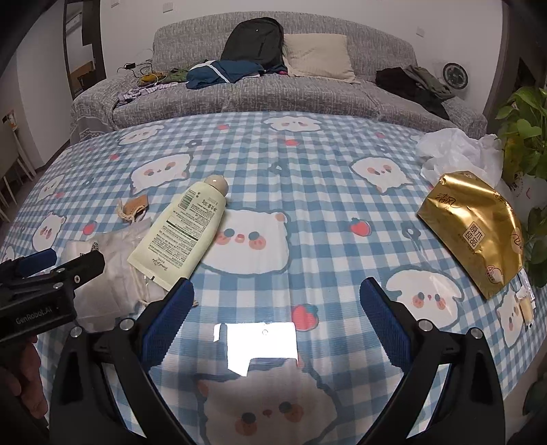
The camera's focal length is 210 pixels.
[request] Which is nearest the camera out of the spot at (456, 208) and the spot at (205, 53)?
A: the spot at (205, 53)
B: the spot at (456, 208)
[reply] B
[request] What distance separates the spot at (243, 318) from the spot at (198, 111)?
A: 34.0 inches
B: 64.4 inches
[reply] A
[request] i need the depth for the spot at (198, 111)
A: 29.5 inches
B: 53.5 inches
[reply] A
[request] i need the depth for the spot at (407, 302)
A: 1.9 inches
B: 3.5 inches
C: 11.6 inches
D: 6.3 inches
[reply] D
[request] Compared with the spot at (399, 314), is the spot at (271, 48) farther from the camera?
A: No
B: Yes
[reply] B
[request] Please tell me the depth of the spot at (243, 318) as seen from the camera.
A: 5.9 inches
B: 9.9 inches
C: 2.2 inches
D: 3.6 inches
[reply] A
[request] How far is it from the spot at (399, 314) over to the spot at (205, 53)?
A: 59.6 inches
B: 102.8 inches
[reply] A
[request] How much distance lies between the spot at (407, 302) and the spot at (456, 208), point to point?
A: 5.0 inches
B: 2.5 inches
C: 10.1 inches
[reply] A
